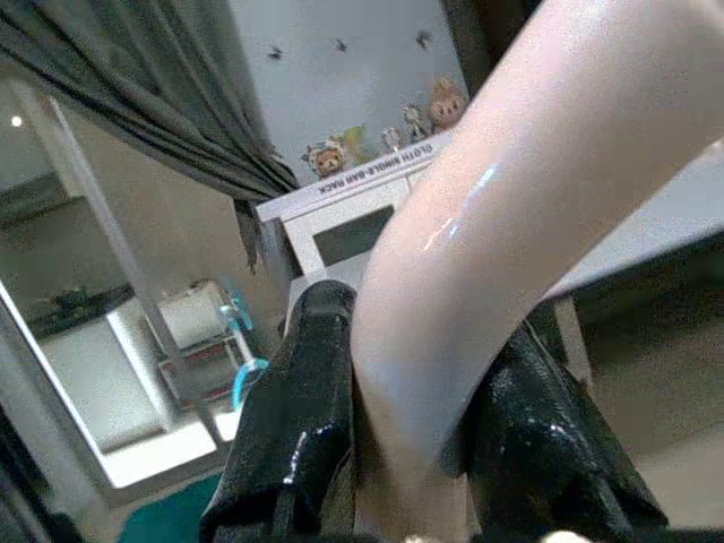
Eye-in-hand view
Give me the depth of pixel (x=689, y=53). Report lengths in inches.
2.6
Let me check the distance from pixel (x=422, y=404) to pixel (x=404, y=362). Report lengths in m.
0.007
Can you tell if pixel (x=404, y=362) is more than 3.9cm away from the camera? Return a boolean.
True
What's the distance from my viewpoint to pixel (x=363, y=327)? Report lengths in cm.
6.5
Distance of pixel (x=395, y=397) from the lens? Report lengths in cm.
6.3
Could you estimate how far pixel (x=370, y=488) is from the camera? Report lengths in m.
0.070
